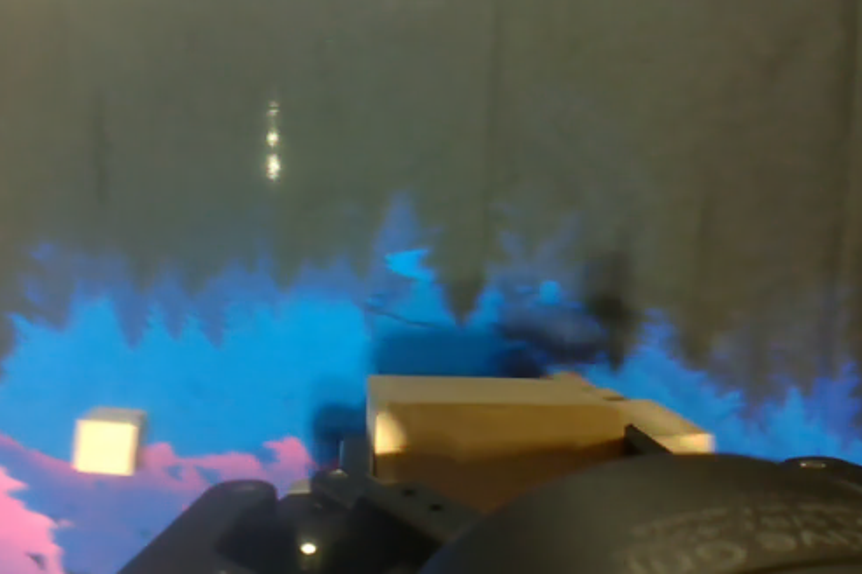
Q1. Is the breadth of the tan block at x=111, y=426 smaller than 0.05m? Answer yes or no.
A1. yes

